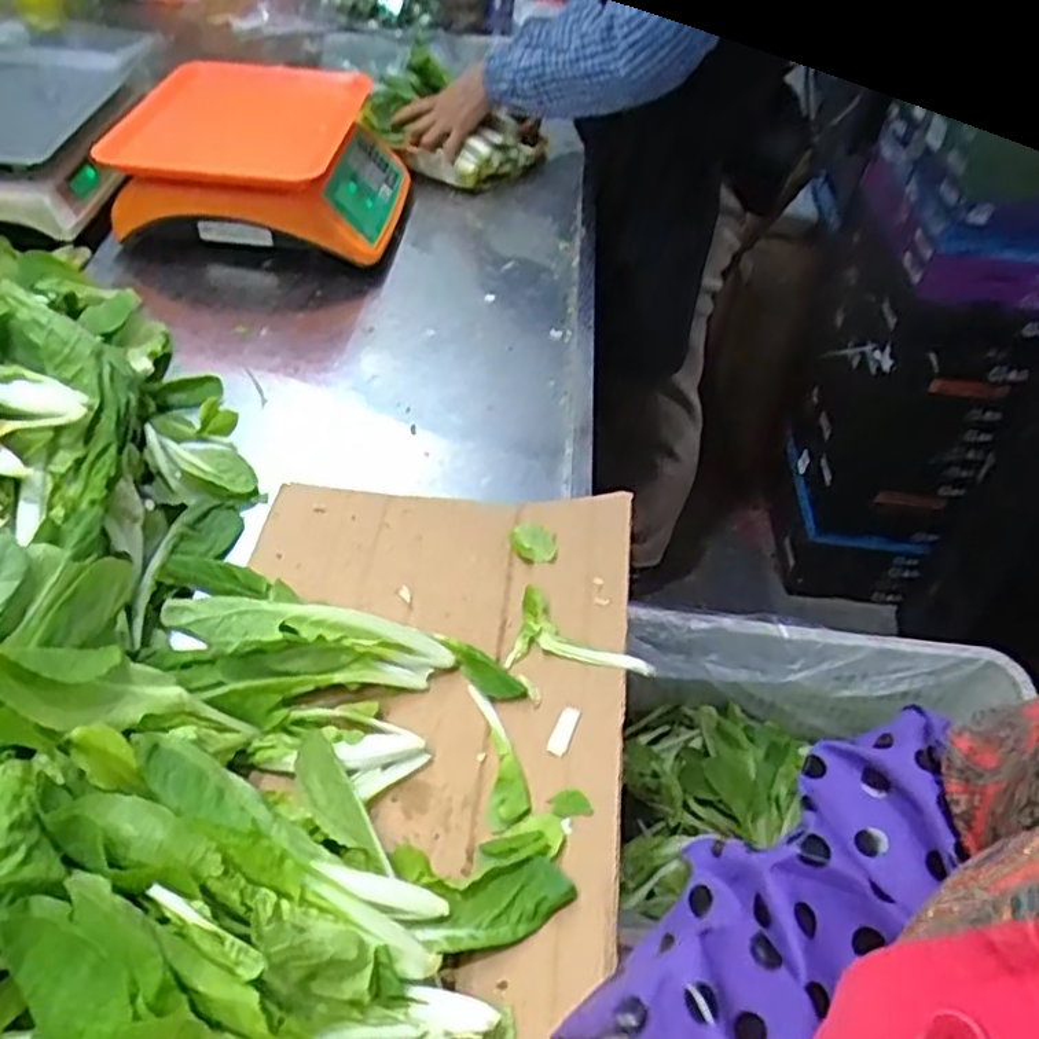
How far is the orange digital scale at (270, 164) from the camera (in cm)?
97.2
